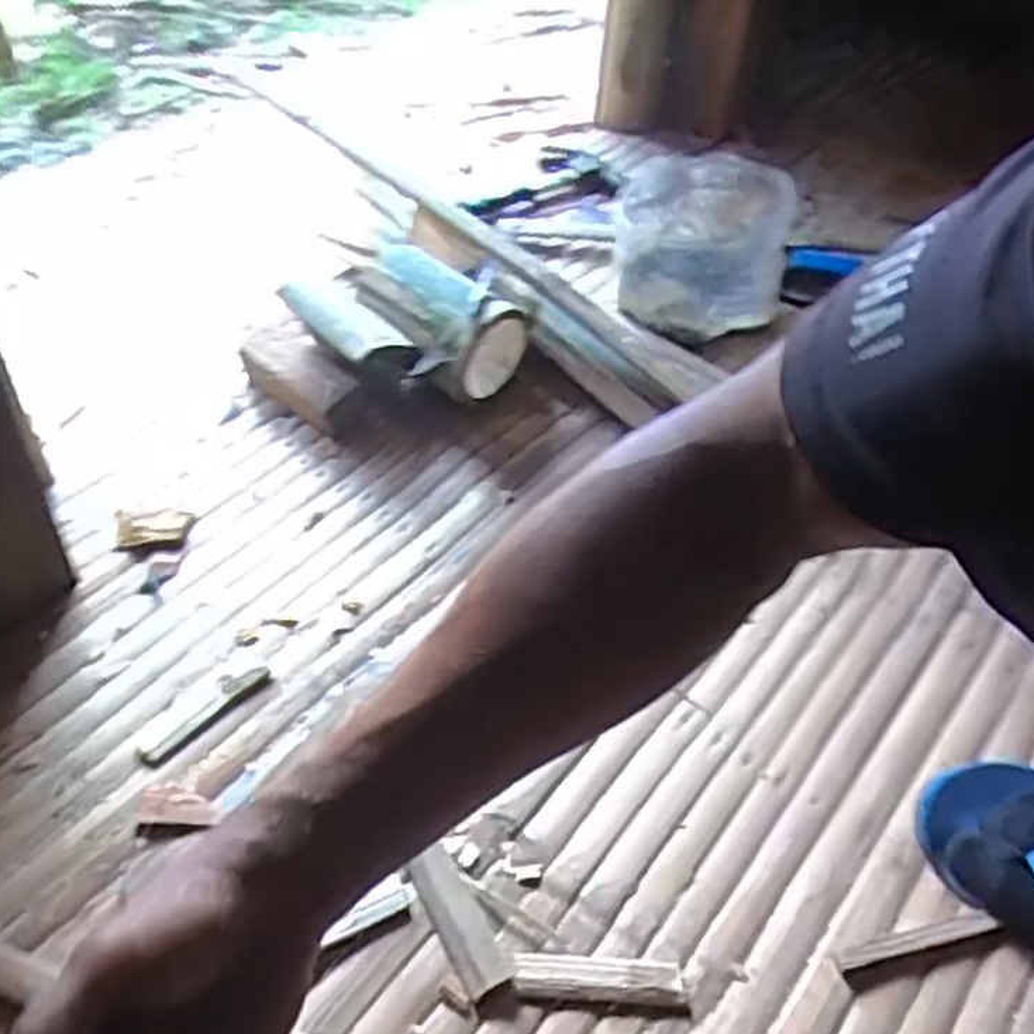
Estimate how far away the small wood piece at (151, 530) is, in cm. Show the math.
Endpoints: (116, 527), (196, 522)
Actual size: about 5.8 cm
Size in pixels = sqrt((196 - 116)^2 + (527 - 522)^2) = 80 px
Focal length: about 990 px
Depth = focal length * actual size / size in pixels = 990 * 5.8 / 80 = 71.8 cm
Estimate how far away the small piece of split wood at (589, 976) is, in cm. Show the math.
Endpoints: (513, 974), (684, 984)
Actual size: about 9.0 cm
Size in pixels = sqrt((684 - 513)^2 + (984 - 974)^2) = 171 px
Depth = focal length * actual size / size in pixels = 990 * 9.0 / 171 = 52.1 cm
